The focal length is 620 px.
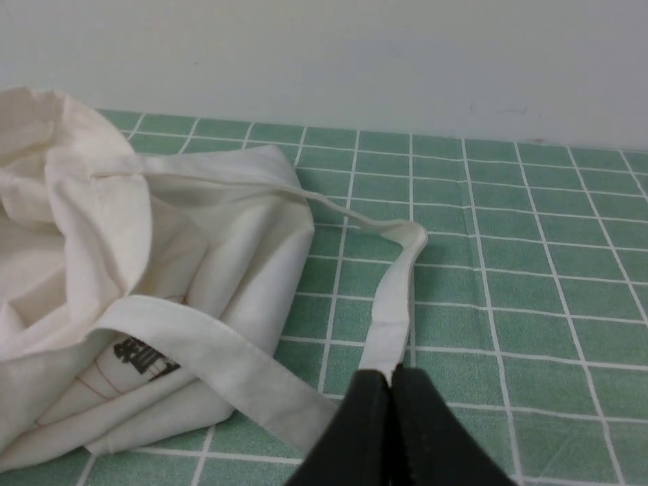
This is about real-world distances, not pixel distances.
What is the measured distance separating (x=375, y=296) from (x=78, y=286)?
165mm

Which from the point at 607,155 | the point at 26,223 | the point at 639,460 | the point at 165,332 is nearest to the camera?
the point at 639,460

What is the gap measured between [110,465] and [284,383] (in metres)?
0.095

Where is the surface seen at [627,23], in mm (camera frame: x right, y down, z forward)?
(230, -166, 464)

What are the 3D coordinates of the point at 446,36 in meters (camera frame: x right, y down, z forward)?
(0.095, -0.160, 0.480)

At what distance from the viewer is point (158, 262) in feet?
1.064

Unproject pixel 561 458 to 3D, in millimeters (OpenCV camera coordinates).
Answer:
(44, 40, 113)

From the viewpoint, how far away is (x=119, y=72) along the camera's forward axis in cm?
51.9

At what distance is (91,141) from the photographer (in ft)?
1.224

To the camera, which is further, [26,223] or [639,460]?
[26,223]

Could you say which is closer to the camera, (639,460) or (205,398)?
(639,460)

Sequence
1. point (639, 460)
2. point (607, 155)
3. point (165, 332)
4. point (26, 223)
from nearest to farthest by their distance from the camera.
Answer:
point (639, 460)
point (165, 332)
point (26, 223)
point (607, 155)

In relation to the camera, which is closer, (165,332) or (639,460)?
(639,460)

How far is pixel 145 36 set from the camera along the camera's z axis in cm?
49.7

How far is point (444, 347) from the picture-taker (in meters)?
0.344

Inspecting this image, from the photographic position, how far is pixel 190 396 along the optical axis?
0.947 ft

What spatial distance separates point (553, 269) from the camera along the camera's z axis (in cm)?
40.3

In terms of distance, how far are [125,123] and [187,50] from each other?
0.078 meters

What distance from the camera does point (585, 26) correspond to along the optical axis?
46.7 centimetres

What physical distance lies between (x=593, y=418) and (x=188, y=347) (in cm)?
18.1

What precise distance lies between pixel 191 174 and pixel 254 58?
6.64 inches

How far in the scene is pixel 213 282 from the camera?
1.100 feet

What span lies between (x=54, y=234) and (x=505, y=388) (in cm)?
27.3
